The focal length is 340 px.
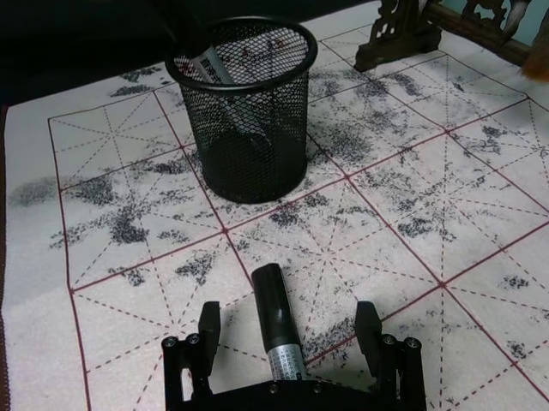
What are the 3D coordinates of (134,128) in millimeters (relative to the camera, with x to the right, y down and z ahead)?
(-129, -73, 314)

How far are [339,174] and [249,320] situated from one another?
132mm

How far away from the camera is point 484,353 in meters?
0.178

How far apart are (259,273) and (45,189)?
0.645 feet

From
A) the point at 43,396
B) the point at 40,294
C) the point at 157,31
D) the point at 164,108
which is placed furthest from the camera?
the point at 157,31

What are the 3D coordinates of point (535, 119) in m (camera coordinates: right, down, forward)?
(0.231, -0.076, 0.293)

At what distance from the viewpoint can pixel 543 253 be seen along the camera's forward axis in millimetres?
213

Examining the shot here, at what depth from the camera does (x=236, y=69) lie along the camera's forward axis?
0.257 m

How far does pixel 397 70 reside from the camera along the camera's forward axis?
13.93 inches

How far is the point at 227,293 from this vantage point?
0.207m

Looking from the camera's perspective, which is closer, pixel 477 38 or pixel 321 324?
pixel 321 324

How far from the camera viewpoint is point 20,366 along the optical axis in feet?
0.604

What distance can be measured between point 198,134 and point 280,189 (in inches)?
2.78

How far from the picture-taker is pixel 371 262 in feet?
0.707

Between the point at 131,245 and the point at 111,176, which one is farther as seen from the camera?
the point at 111,176

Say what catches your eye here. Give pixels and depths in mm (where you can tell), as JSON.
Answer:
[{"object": "black mesh pen holder", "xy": [244, 112]}, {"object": "marker", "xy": [276, 319], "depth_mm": 178}]

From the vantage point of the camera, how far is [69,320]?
0.199 metres

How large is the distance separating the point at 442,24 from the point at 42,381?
39.9cm
